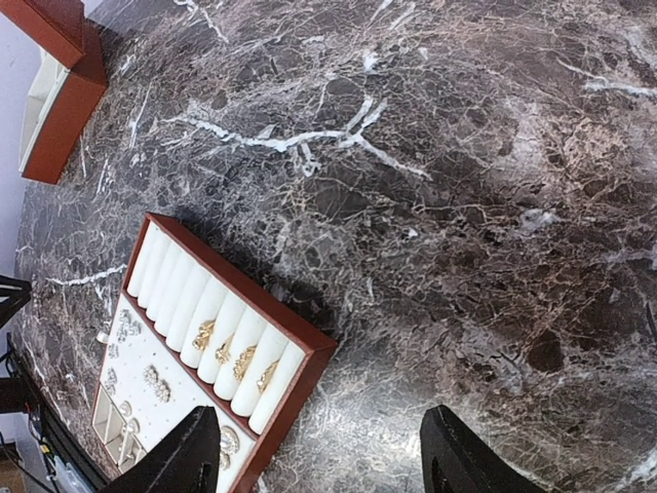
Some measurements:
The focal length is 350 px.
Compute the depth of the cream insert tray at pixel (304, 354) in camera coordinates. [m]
That's 0.148m.

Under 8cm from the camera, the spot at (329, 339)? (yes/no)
no

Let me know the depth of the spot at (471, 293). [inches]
Roughly 5.4in from the viewpoint.

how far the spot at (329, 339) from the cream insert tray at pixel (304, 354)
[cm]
About 1.9cm apart.

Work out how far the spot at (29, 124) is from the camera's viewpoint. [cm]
41.0cm, roughly.

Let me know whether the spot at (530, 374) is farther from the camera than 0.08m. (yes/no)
yes

